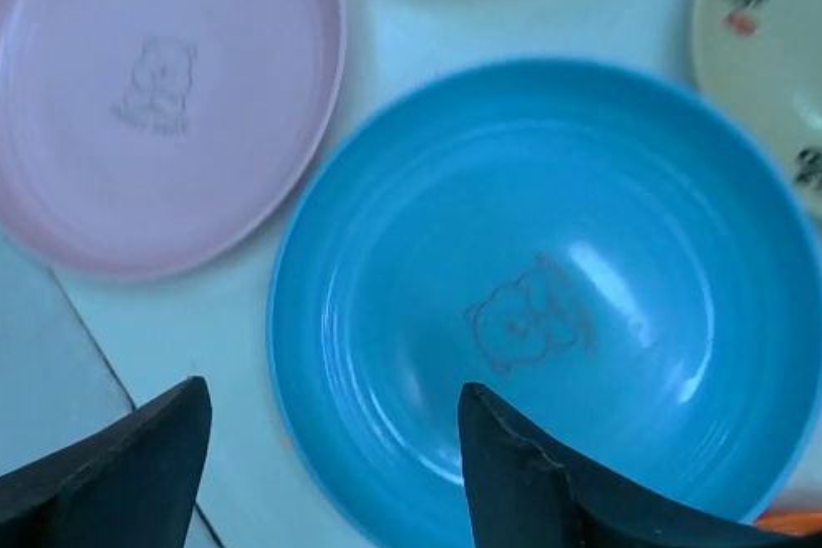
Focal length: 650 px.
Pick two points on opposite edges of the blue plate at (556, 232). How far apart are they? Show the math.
True size ≈ 19.7 cm
Opposite edges: (274, 379), (814, 243)
Apparent size = √((814 - 274)² + (379 - 243)²) = 557 px
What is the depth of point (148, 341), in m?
0.31
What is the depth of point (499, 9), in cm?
26.8
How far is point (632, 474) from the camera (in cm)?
24.5
